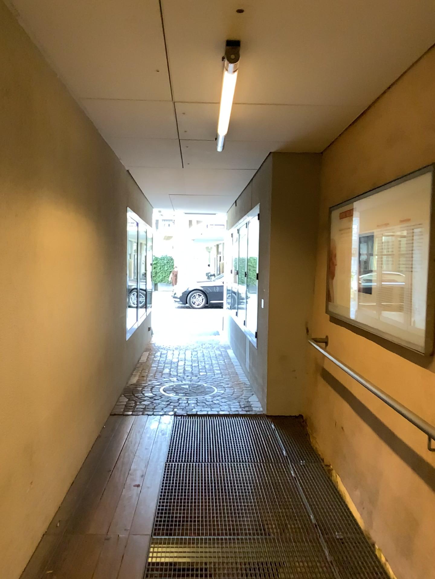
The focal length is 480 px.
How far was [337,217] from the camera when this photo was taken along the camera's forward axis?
3867mm

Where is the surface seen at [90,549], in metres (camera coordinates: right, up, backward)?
(-0.67, -1.37, -2.52)

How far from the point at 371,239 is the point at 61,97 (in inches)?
81.8

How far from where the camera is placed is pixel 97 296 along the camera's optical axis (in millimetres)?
4016

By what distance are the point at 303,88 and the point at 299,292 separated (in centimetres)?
223

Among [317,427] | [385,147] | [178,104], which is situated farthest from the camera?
[317,427]

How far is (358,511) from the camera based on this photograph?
9.55 ft

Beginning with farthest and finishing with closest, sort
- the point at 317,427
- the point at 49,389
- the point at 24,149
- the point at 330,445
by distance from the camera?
the point at 317,427
the point at 330,445
the point at 49,389
the point at 24,149

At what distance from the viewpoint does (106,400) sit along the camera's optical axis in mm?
4504

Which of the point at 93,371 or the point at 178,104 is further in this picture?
the point at 93,371

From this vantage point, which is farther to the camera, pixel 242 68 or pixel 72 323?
pixel 72 323

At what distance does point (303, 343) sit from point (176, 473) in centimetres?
189

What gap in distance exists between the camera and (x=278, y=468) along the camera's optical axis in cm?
356

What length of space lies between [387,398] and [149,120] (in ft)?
8.23

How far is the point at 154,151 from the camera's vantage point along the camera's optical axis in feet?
15.3

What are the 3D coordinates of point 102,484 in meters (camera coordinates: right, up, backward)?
(-0.78, -1.32, -3.25)

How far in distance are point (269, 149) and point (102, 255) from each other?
73.2 inches

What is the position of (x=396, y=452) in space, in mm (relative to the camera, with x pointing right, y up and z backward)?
(932, -863, -2533)

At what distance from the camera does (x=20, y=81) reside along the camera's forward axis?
2.21 meters

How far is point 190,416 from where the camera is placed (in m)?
4.60

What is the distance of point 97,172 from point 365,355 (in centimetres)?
250

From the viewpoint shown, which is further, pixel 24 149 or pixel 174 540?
pixel 174 540

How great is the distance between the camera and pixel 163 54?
2.44 m
